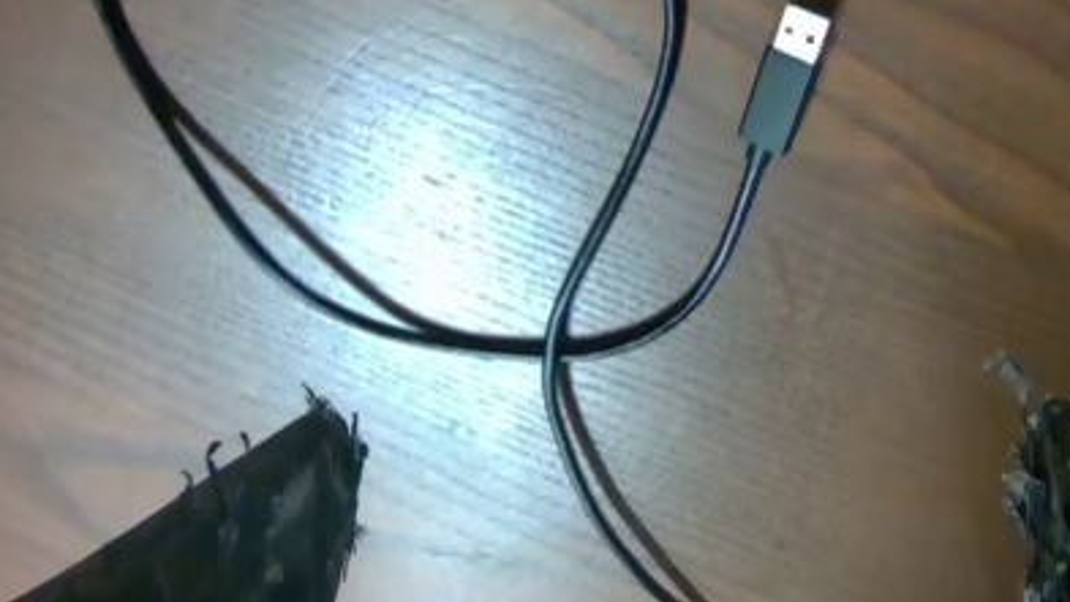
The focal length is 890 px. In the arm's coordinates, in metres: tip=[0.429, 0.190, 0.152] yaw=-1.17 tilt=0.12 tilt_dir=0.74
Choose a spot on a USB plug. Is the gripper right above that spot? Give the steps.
USB plug: at (788, 74)
Going straight down, the gripper lands at: (693, 122)
Offset right in the image ~ 0.024 m
Offset up in the image ~ 0.016 m
Image right, in the arm's axes = (cos(yaw), sin(yaw)) = (cos(-1.17), sin(-1.17)) = (0.390, -0.921)
Image up, in the arm's axes = (-sin(yaw), cos(yaw)) = (0.921, 0.390)
Move = offset right * image right + offset up * image up = 0.024 * (0.390, -0.921) + 0.016 * (0.921, 0.390) = (0.024, -0.016) m
New position = tip + move = (0.429, 0.190) + (0.024, -0.016) = (0.453, 0.174) m
Distance to move = sqrt(0.024**2 + (-0.016)**2) = 0.029 m
Lined up (within 0.02 m)? 0.029 >= 0.02, so no
